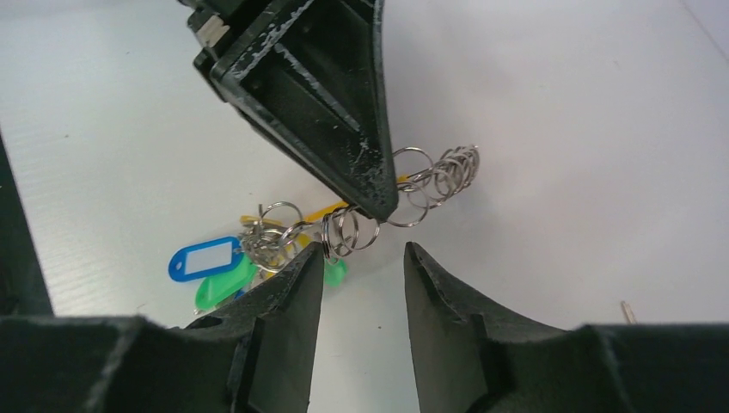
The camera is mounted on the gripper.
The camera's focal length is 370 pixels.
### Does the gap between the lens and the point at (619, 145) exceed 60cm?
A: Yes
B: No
B

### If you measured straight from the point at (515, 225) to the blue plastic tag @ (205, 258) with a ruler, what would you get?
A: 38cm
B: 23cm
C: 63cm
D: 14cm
B

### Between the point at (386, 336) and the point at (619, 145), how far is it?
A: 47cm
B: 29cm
B

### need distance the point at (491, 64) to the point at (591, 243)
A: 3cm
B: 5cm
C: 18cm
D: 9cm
C

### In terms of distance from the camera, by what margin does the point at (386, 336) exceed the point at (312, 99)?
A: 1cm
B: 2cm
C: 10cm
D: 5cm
C

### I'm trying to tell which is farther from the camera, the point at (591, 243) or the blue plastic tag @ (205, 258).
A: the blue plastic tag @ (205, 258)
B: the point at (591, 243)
B

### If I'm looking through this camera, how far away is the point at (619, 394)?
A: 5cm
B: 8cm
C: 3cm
C

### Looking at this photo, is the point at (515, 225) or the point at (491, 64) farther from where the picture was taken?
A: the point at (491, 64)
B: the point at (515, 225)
A

